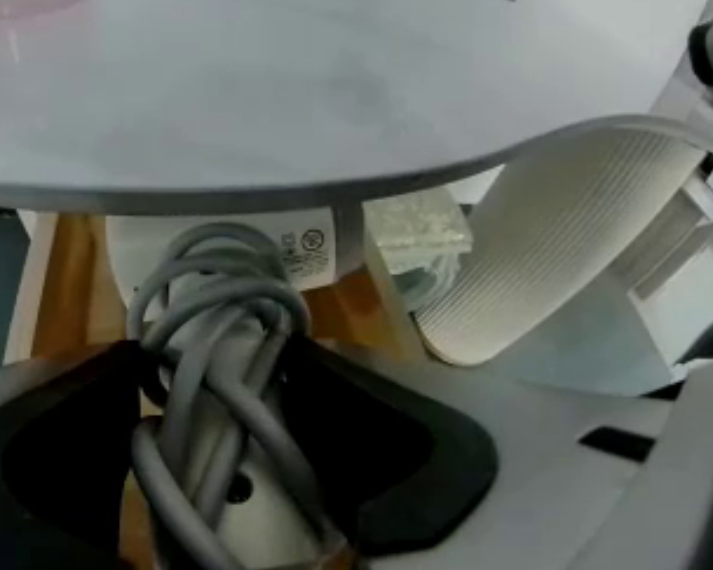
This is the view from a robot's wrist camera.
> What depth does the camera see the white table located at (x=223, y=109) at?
Looking through the camera, the white table located at (x=223, y=109) is about 7.7 cm away.
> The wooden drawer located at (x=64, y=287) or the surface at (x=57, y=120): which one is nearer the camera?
Of the two, the wooden drawer located at (x=64, y=287) and the surface at (x=57, y=120), the one nearest the camera is the surface at (x=57, y=120).
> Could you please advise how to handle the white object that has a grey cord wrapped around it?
Grip it firmly around its body and keep the cord from snagging on anything nearby.
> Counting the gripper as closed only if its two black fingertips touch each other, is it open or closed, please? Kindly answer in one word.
Open
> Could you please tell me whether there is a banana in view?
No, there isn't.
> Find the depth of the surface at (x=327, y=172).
In this image, the depth of the surface at (x=327, y=172) is roughly 7.7 cm.
